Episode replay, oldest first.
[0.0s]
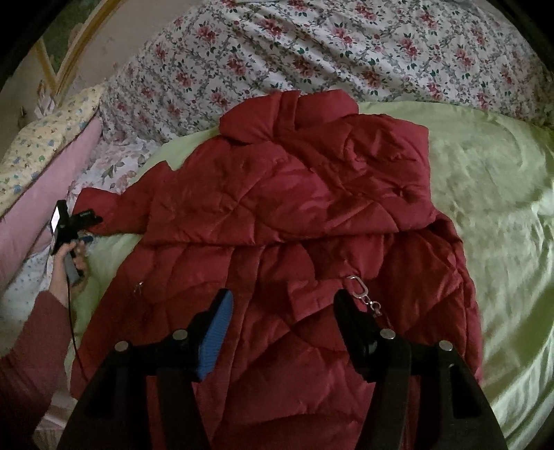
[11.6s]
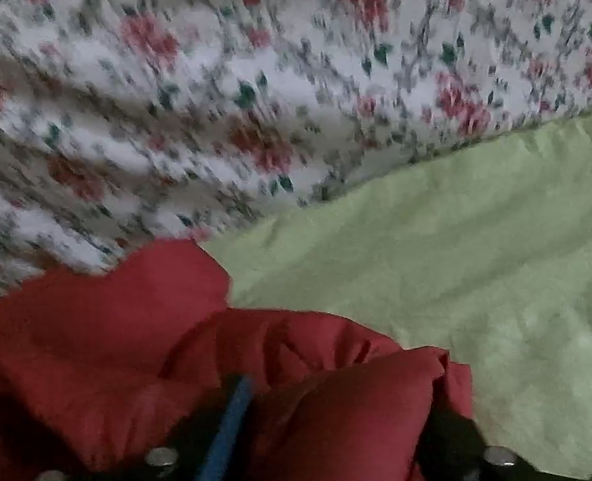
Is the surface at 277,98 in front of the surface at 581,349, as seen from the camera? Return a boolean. false
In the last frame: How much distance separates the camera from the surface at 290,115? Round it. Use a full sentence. The z-distance from the camera to the surface at 290,115 is 10 inches.
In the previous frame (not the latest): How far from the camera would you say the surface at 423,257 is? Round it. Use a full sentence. The picture puts the surface at 423,257 at a depth of 6 inches.
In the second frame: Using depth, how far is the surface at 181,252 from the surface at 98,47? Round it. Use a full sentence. Measured point to point, the surface at 181,252 and the surface at 98,47 are 6 inches apart.
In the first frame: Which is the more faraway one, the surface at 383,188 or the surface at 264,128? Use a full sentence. Given the surface at 383,188 and the surface at 264,128, the farther one from the lens is the surface at 264,128.
